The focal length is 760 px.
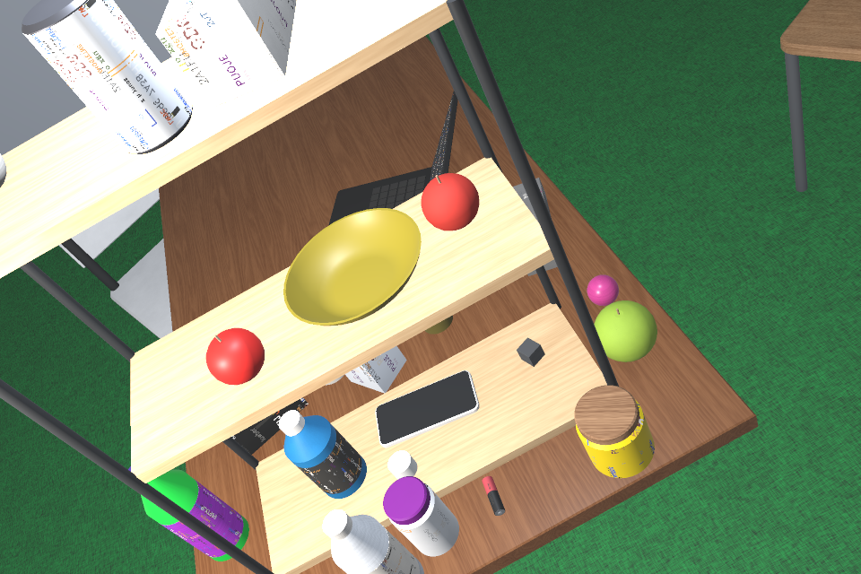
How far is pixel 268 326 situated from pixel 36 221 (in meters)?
0.30

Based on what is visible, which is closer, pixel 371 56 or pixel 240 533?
pixel 371 56

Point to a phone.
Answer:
[426,409]

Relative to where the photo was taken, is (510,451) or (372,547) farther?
(510,451)

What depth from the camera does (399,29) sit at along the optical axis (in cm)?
58.0

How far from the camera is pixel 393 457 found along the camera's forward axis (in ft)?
3.31

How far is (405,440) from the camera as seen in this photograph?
104.6 cm

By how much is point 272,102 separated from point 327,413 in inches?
26.15

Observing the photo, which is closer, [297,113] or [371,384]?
[371,384]

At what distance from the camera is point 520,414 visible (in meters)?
1.00

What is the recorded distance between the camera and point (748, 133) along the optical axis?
2192mm

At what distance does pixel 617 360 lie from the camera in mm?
983

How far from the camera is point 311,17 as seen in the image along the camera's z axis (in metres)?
0.66

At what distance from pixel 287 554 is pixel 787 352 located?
1.23 metres

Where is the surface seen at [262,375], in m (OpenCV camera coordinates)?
(-0.182, 0.095, 0.818)

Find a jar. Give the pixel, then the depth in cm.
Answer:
(614, 431), 84.2 cm

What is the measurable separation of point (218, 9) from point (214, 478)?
80.2 centimetres

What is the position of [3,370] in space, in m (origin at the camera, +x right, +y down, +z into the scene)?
(-1.664, 0.327, 2.950)

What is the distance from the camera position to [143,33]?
12.659ft
